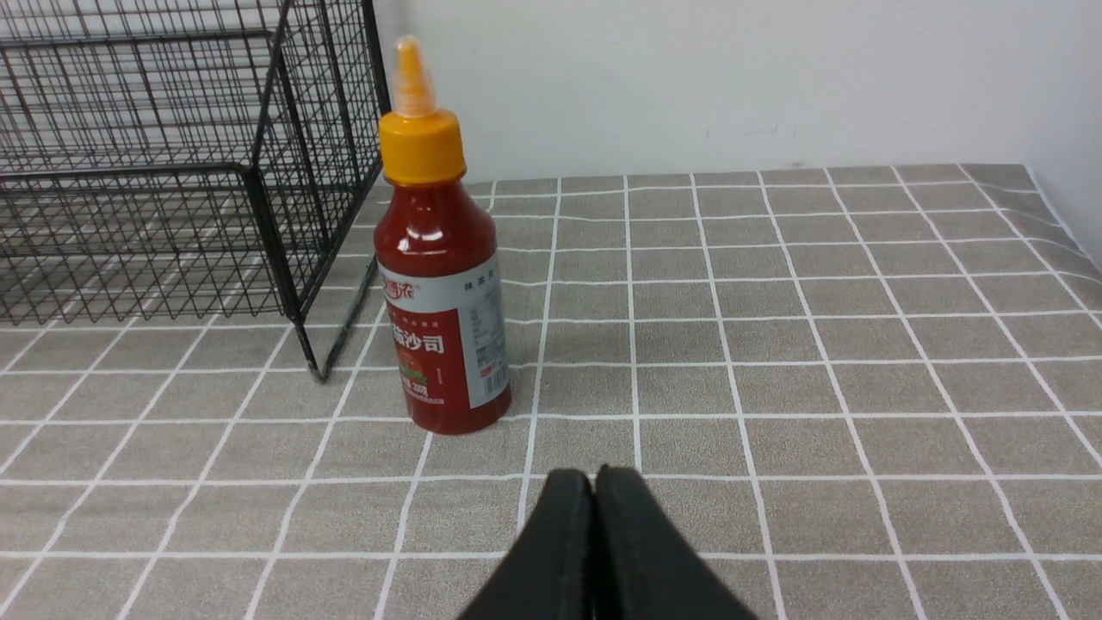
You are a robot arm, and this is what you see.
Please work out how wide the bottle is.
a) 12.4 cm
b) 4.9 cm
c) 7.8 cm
b)
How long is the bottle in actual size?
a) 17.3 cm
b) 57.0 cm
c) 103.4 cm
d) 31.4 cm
a)
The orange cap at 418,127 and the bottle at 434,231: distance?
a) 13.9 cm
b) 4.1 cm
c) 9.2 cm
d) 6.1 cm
b)
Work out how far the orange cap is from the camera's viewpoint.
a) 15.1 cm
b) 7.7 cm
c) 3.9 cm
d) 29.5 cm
d)
